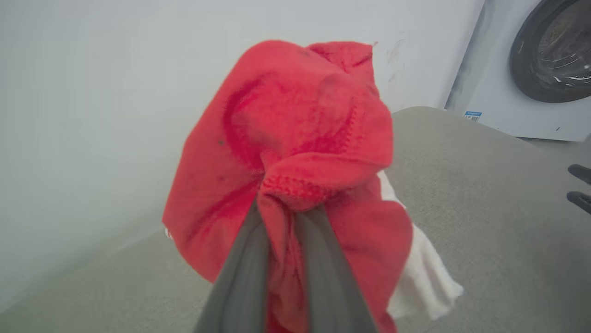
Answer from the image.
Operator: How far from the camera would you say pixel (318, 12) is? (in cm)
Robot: Somewhere near 48.7 cm.
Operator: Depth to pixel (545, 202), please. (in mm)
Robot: The depth is 374 mm.
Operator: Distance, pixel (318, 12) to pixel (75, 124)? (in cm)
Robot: Best guess: 51.1 cm.
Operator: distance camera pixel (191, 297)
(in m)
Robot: Looks like 0.277 m.
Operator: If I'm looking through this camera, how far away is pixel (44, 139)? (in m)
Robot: Estimated at 0.355 m.
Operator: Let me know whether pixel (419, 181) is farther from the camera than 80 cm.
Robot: no
